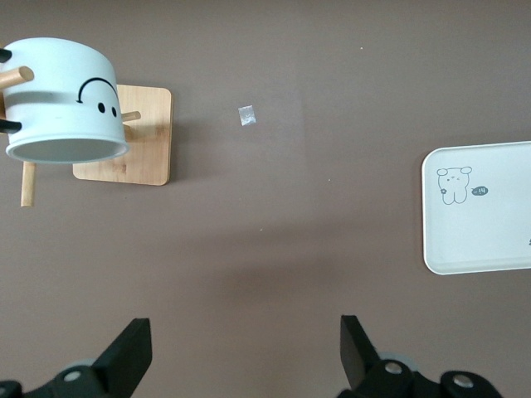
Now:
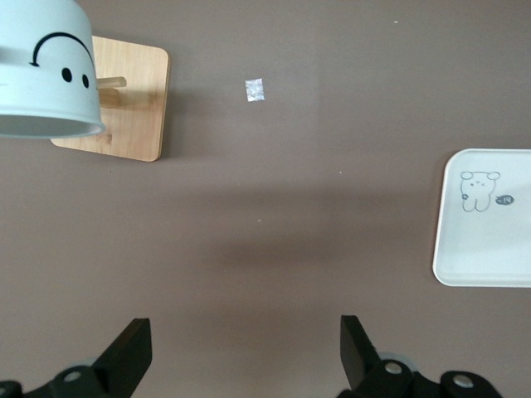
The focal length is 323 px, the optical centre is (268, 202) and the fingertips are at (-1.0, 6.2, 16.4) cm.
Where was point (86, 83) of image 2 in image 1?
[114, 114]
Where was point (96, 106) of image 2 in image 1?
[122, 130]
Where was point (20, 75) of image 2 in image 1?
[70, 110]
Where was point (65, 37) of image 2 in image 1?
[99, 81]
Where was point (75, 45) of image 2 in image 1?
[106, 86]
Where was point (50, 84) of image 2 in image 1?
[90, 115]
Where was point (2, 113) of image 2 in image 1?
[59, 138]
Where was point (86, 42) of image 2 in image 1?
[113, 84]
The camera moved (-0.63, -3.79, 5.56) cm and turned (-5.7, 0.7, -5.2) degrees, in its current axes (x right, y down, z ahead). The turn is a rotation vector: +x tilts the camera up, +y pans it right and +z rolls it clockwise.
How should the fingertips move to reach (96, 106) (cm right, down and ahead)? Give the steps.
Match in image 1: (122, 130)
Lens distortion: small
With the camera's turn undone = (122, 130) rotated by (5.7, -0.7, 5.2) degrees = (122, 81)
Disparity in x = 122 - 96 = 26 px
Pixels from centre = 122 - 268 = -146 px
Depth = (focal length * move right - pixels from centre * move ahead) / disparity = (323 * (-0.63) - (-146) * 5.56) / 26 = (-203.49 - (-811.76)) / 26 = 608.27 / 26 = 23.4 cm
Right of the camera: about -12.6 cm
Down from the camera: about -7.1 cm
Offset = (right, down, depth) - fingertips = (-12.6, -7.1, 23.4) - (-1.0, 6.2, 16.4) = (-11.6, -13.3, 7.0) cm
Is that point where the fingertips would close? no
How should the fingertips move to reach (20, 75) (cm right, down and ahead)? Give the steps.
Match in image 1: (70, 110)
Lens distortion: small
With the camera's turn undone = (70, 110) rotated by (5.7, -0.7, 5.2) degrees = (68, 54)
Disparity in x = 68 - 20 = 48 px
Pixels from centre = 68 - 268 = -200 px
Depth = (focal length * move right - pixels from centre * move ahead) / disparity = (323 * (-0.63) - (-200) * 5.56) / 48 = (-203.49 - (-1112)) / 48 = 908.51 / 48 = 18.9 cm
Right of the camera: about -14.7 cm
Down from the camera: about -7.5 cm
Offset = (right, down, depth) - fingertips = (-14.7, -7.5, 18.9) - (-1.0, 6.2, 16.4) = (-13.7, -13.7, 2.5) cm
Is that point where the fingertips would close? no
